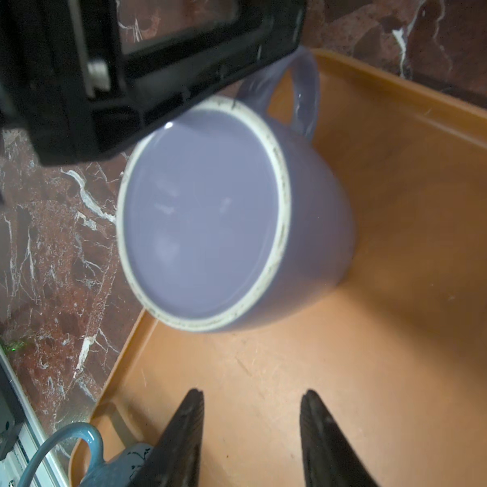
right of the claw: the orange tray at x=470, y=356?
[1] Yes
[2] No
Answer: 1
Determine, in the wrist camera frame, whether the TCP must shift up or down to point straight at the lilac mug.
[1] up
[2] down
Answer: 1
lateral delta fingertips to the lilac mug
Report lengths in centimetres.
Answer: left by 0.2cm
